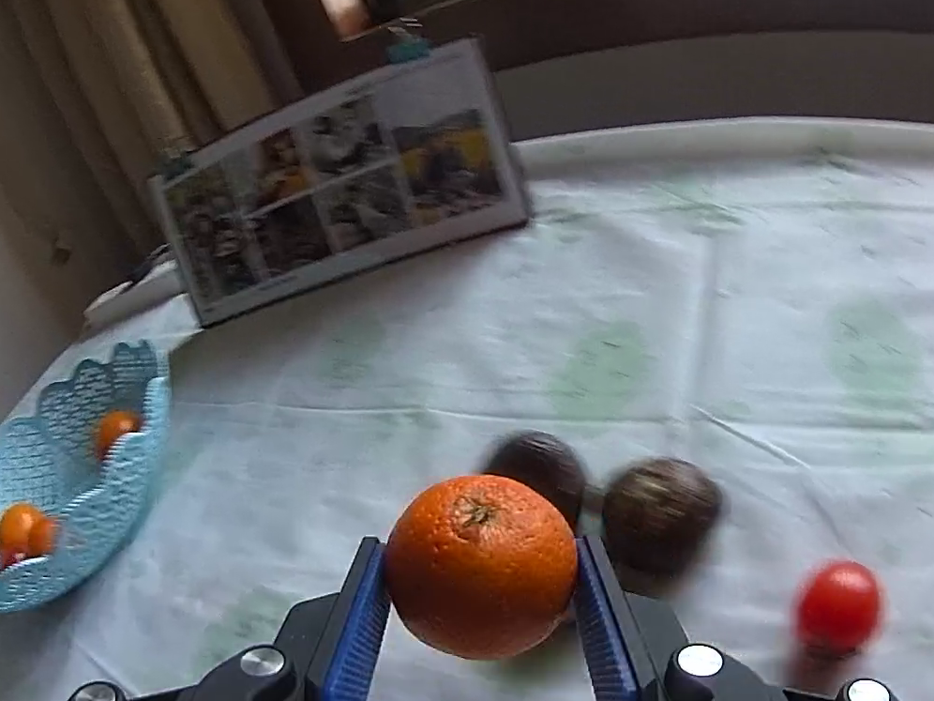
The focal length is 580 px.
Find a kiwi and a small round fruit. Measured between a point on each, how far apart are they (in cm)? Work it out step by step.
Kiwi: at (660, 507), depth ≈ 16.3 cm
Small round fruit: at (483, 562), depth ≈ 10.2 cm
Offset across the image ≈ 5.3 cm
Depth offset = 16.3 − 10.2 = 6.1 cm
Straight-line distance = √(offset across the image² + depth offset²) = √(5.3² + 6.1²) = 8.1 cm
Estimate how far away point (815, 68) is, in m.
0.510
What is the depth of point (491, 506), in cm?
11.0
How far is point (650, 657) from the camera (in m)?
0.081
